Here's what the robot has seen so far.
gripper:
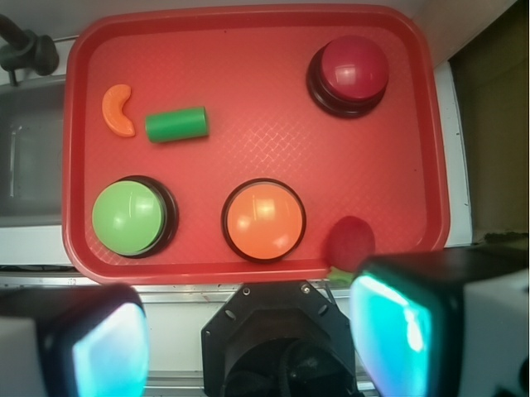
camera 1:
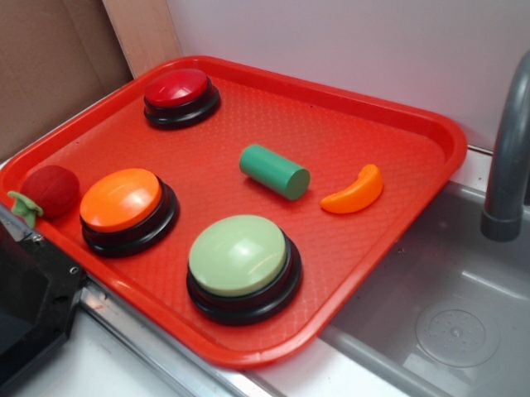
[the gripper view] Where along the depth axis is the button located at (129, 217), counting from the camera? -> 25.9 cm
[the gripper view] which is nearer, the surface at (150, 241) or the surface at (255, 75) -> the surface at (150, 241)
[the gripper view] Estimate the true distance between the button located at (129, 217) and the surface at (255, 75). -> 20.5 cm
